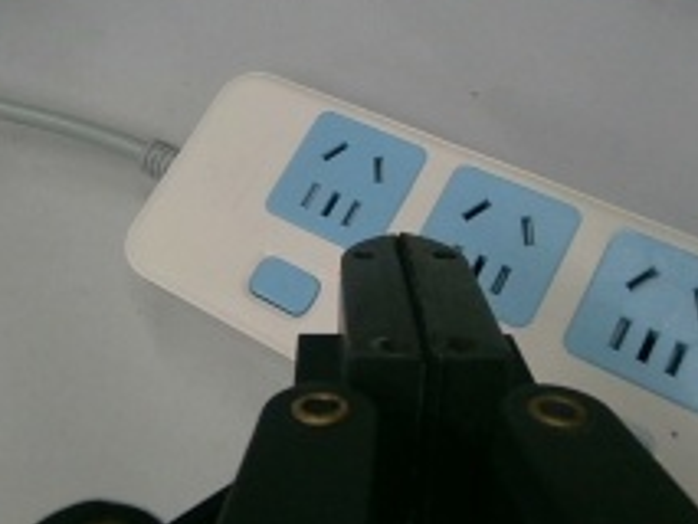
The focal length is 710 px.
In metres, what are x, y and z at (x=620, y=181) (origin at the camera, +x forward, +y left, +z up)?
(0.207, -0.078, 0.023)

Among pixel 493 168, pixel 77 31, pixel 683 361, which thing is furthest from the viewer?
pixel 77 31

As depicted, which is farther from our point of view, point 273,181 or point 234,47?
point 234,47

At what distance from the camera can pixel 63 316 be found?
0.743 ft

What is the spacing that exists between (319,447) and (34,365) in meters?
0.186

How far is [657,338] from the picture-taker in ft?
0.533

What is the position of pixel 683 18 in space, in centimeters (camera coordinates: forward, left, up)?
(22.2, -10.4, 7.6)

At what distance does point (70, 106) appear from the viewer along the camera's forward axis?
25.7 centimetres

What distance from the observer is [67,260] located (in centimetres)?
23.4

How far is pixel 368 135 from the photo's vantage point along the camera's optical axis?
0.194 metres

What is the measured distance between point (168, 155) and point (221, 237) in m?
0.040

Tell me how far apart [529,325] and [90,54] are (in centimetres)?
19.4

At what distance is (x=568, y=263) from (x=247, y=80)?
105 millimetres

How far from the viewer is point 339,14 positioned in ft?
0.812

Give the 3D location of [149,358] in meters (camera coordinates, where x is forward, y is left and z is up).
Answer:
(0.216, 0.061, -0.029)

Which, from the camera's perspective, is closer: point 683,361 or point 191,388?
point 683,361

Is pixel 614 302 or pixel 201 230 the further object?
pixel 201 230

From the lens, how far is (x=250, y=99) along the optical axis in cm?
20.6

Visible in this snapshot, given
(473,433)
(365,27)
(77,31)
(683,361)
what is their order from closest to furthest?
1. (473,433)
2. (683,361)
3. (365,27)
4. (77,31)

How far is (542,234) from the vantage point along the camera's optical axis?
0.175 m

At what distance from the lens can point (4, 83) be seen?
10.53 inches

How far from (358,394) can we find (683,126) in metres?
0.177

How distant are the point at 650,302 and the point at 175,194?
12.6 centimetres
